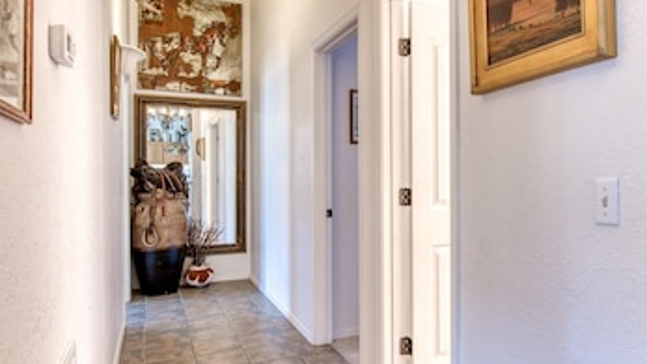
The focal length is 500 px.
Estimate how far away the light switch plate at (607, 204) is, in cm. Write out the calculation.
Endpoints: (608, 177), (607, 225)
Physical span ≈ 11.2 cm
Span in pixels = √((608 − 607)² + (225 − 177)²) = 48 px
Depth = focal length × physical span ÷ span in pixels = 500 × 11.2 ÷ 48 = 116.7 cm
